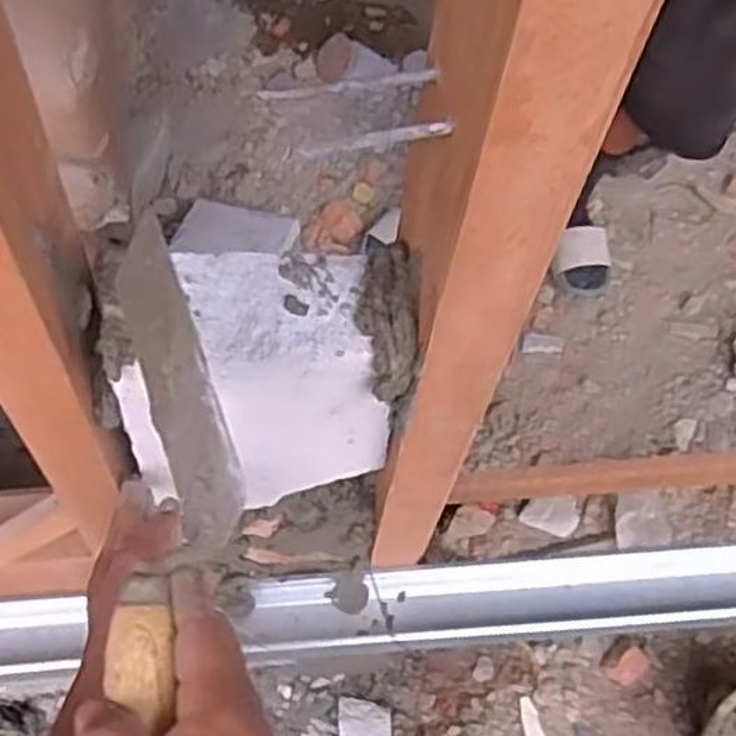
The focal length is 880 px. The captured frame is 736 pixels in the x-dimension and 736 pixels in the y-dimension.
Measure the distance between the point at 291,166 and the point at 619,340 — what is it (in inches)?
26.08

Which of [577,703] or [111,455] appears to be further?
[577,703]

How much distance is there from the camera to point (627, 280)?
1.589 meters

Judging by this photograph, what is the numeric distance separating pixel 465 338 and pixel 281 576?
404 mm

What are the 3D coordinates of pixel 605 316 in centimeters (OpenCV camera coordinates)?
(40.2, -8.5, 155.7)

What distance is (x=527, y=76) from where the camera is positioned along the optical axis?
336 millimetres

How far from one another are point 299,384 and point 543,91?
24.9 cm

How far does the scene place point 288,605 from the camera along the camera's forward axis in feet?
2.697

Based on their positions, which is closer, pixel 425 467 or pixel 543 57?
pixel 543 57

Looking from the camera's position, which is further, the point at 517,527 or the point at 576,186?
the point at 517,527

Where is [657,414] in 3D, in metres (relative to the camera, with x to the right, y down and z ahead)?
(0.468, 0.078, 1.475)

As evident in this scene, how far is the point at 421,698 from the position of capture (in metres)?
1.238

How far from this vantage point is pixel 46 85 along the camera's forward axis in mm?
846

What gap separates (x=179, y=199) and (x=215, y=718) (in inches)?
52.79

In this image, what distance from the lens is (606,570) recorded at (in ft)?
2.868

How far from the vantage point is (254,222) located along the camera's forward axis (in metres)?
1.485

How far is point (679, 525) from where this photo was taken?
4.590 ft

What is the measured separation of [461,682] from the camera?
4.104 feet

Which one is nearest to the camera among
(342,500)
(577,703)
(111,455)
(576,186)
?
(576,186)

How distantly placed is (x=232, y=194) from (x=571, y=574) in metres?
1.000

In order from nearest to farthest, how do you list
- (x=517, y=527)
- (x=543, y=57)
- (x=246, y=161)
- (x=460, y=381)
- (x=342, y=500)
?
(x=543, y=57), (x=460, y=381), (x=342, y=500), (x=517, y=527), (x=246, y=161)

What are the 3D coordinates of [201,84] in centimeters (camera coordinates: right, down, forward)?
(-31.6, -53.2, 169.7)

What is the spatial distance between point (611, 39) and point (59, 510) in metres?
0.514
